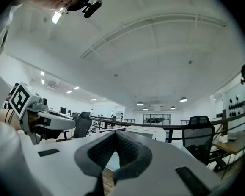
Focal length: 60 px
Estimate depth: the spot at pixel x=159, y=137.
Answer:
Estimated at 1.5 feet.
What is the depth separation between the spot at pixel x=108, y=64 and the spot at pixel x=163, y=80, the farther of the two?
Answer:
2.5 feet farther.
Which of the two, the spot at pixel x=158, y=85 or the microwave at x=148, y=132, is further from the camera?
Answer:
The spot at pixel x=158, y=85 is farther.
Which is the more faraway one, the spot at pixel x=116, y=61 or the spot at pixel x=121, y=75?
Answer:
I think the spot at pixel x=121, y=75.
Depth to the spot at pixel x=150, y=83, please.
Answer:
Roughly 13.1 feet.
